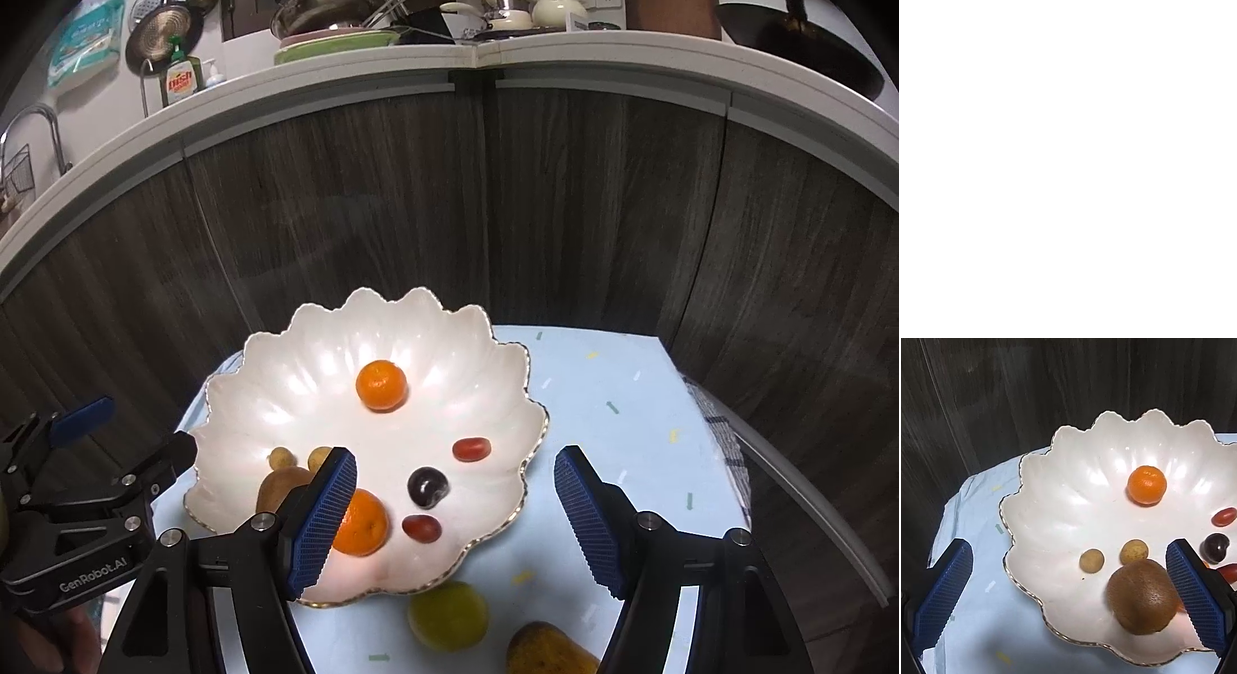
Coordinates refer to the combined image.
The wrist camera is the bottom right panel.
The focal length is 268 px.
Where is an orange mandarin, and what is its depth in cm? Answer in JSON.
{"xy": [1146, 484], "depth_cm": 27.9}
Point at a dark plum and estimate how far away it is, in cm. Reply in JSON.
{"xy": [1216, 547], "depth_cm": 22.4}
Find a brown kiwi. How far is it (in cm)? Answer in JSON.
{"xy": [1143, 597], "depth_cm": 17.1}
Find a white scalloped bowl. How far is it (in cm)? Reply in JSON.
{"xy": [1072, 504], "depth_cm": 29.7}
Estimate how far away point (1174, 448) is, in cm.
31.7
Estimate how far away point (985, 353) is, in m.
0.358
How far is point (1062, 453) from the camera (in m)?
0.304
